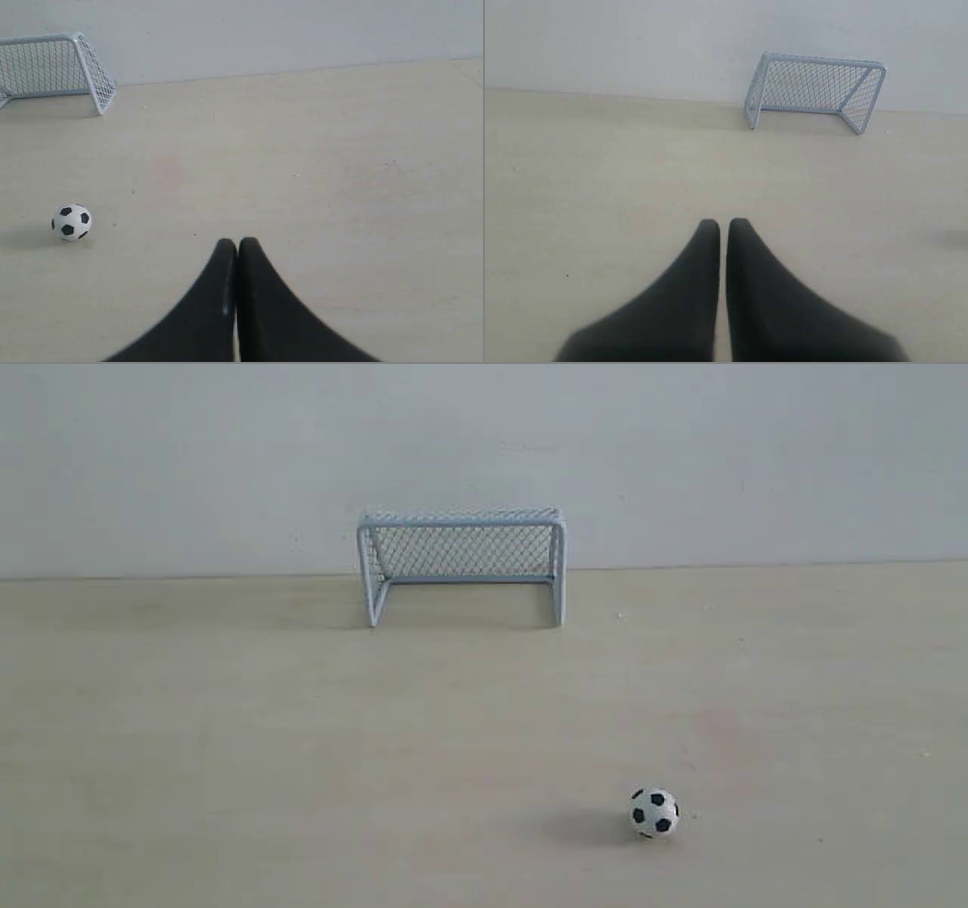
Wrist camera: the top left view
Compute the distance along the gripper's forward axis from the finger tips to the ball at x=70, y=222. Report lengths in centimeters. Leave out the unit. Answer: 21.2
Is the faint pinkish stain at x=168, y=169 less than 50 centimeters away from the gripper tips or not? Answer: yes
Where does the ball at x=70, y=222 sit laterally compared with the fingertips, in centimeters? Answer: left by 15.7
